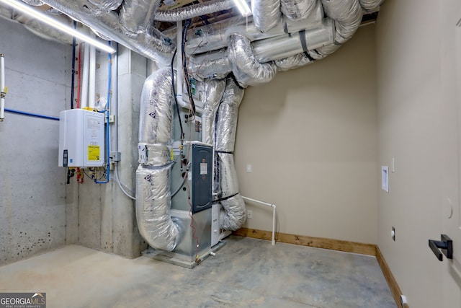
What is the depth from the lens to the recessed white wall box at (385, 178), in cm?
236.1
